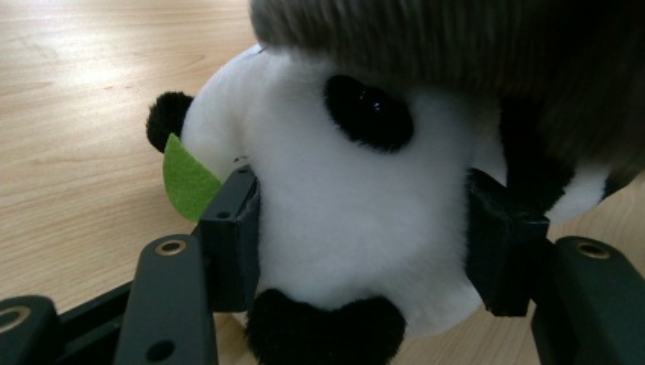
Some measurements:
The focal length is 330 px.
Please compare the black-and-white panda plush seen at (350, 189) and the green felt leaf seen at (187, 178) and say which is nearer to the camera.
The black-and-white panda plush
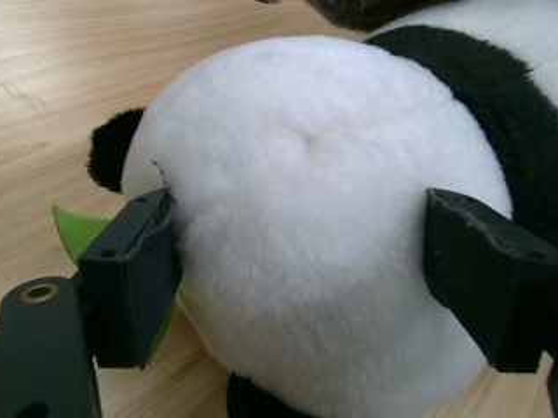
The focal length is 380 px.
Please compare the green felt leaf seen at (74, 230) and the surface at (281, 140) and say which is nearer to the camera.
The surface at (281, 140)
